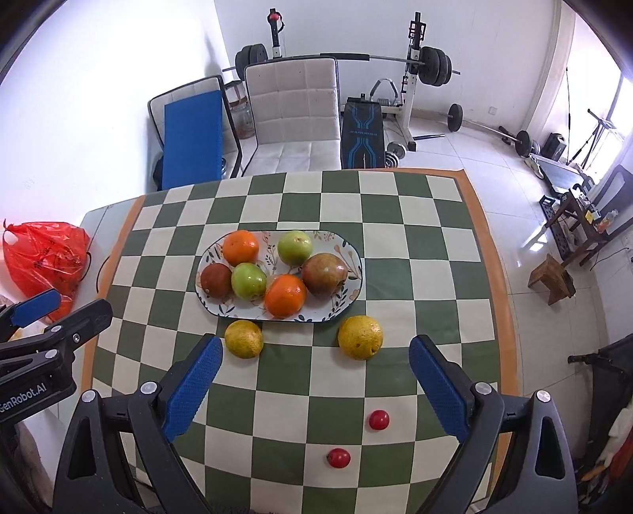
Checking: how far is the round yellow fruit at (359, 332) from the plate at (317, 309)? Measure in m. I get 0.085 m.
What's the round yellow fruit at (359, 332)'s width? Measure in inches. It measures about 2.3 in.
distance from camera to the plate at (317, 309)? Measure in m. Close to 0.358 m.
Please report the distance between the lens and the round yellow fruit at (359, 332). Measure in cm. Depth: 29.4 cm.
